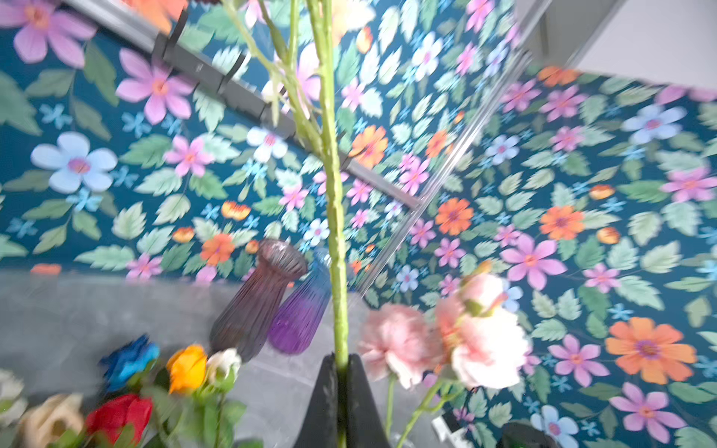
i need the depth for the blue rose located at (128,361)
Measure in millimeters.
333 millimeters

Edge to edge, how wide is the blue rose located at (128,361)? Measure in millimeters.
37 millimeters

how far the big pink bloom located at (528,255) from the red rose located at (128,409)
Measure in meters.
0.881 meters

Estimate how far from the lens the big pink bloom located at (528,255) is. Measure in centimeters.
69.6 centimeters

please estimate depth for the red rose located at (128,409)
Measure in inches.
11.9 inches

